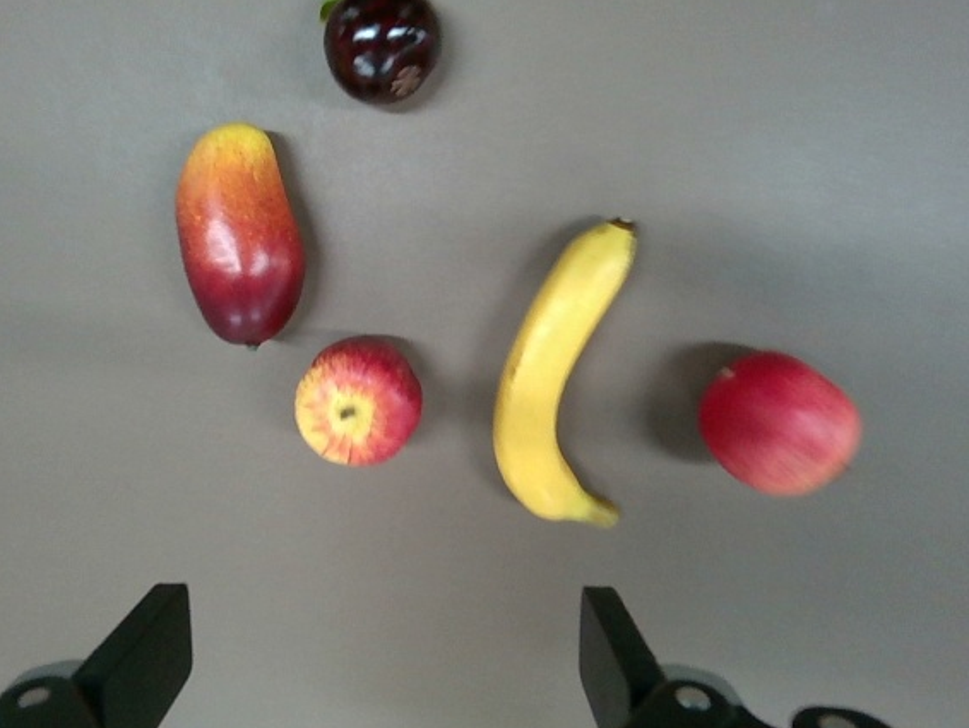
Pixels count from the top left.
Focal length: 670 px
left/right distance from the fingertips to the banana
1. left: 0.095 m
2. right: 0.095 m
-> 2. right: 0.095 m
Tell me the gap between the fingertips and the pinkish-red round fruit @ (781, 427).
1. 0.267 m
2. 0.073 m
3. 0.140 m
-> 1. 0.267 m
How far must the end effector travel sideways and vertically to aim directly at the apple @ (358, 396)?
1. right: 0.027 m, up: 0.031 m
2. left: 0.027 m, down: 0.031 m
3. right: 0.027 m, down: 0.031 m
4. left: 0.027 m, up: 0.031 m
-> 4. left: 0.027 m, up: 0.031 m
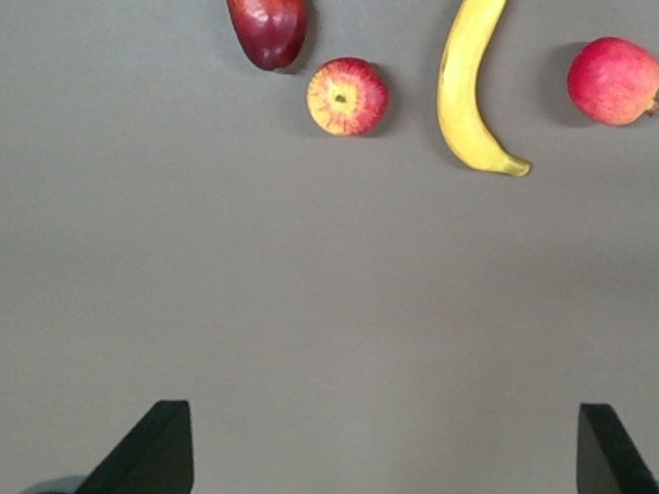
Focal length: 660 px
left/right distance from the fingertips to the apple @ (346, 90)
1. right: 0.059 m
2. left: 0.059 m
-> 2. left: 0.059 m
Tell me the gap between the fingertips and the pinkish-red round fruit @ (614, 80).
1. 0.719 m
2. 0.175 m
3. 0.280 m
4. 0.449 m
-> 4. 0.449 m
